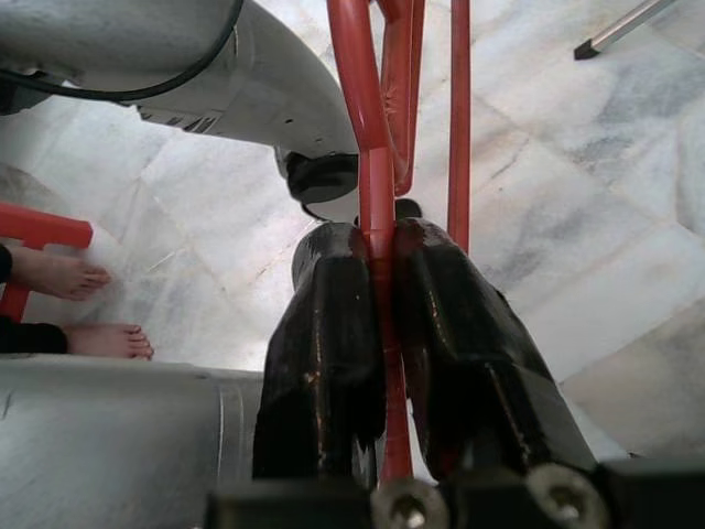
Prompt: What's the depth to the surface at (21,291), in m? Return JSON.
Response: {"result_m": 0.955}

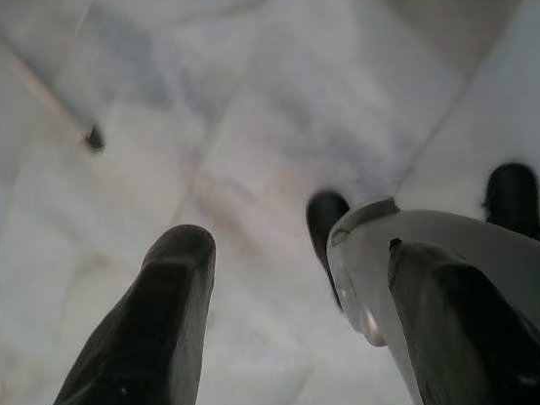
Prompt: What's the depth to the surface at (412,182), in m? Return JSON.
Response: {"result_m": 0.596}

